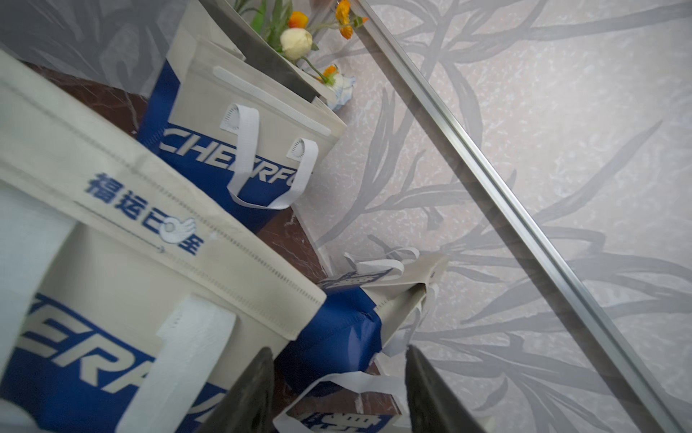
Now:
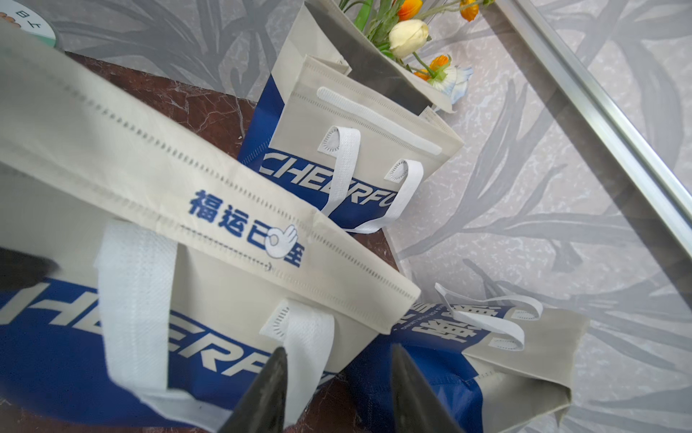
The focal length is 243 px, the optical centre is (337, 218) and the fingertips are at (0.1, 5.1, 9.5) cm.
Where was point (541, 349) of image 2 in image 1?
[414, 272]
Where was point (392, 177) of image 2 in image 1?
[294, 156]
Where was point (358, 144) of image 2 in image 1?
[258, 123]
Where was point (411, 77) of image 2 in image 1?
[301, 73]
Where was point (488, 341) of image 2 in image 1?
[381, 279]
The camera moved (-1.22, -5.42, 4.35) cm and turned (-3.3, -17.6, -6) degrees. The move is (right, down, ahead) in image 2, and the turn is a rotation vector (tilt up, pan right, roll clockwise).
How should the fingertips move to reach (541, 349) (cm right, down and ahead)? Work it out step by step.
Same point in image 1: (414, 272)
Lens distortion: small
With the camera's turn undone = (414, 272) rotated by (3.3, 17.6, 6) degrees = (500, 278)
Disparity in y = 278 - 349 = -71 px
Pixels from centre = 278 - 218 = 60 px
Depth = (focal length · move down - pixels from centre · move ahead) / disparity = (243 · (-5.42) - 60 · 4.35) / (-71) = (-1317.06 - 261) / (-71) = -1578.06 / (-71) = 22.2 cm
Right of the camera ≈ 18.6 cm
Down from the camera ≈ 11.1 cm
Offset = (right, down, depth) - fingertips = (18.6, 11.1, 22.2) - (0.1, 5.1, 9.5) = (18.5, 6.0, 12.7) cm
Between the fingers? no
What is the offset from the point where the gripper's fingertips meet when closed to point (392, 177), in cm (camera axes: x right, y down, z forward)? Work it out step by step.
Same point in image 1: (294, 156)
Lens distortion: small
With the camera's turn undone = (294, 156) rotated by (3.3, 17.6, 6) degrees = (377, 141)
Disparity in y = 141 - 177 = -36 px
Pixels from centre = 141 - 218 = -77 px
Depth = (focal length · move down - pixels from centre · move ahead) / disparity = (243 · (-5.42) - (-77) · 4.35) / (-36) = (-1317.06 - (-334.95)) / (-36) = -982.11 / (-36) = 27.3 cm
Right of the camera ≈ 6.2 cm
Down from the camera ≈ -4.2 cm
Offset = (right, down, depth) - fingertips = (6.2, -4.2, 27.3) - (0.1, 5.1, 9.5) = (6.1, -9.3, 17.8) cm
Between the fingers? no
